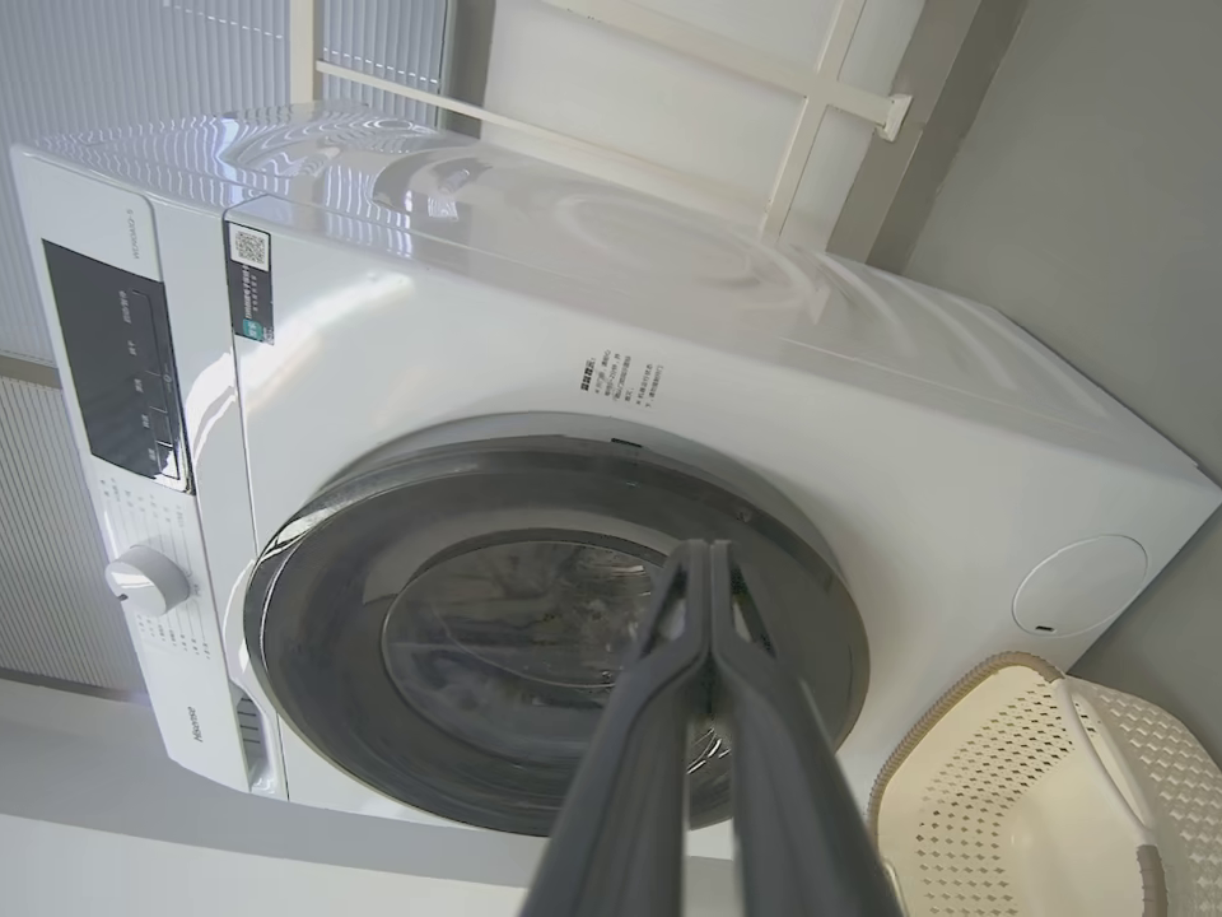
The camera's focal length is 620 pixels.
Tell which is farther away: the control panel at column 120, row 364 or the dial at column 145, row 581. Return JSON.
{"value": "dial"}
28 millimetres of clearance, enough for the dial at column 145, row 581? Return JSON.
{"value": false}
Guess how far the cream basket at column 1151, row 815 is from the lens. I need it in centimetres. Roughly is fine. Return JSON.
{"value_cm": 33}
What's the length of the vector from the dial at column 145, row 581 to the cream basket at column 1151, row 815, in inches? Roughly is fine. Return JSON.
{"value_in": 26}
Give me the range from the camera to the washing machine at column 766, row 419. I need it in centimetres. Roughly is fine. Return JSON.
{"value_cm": 38}
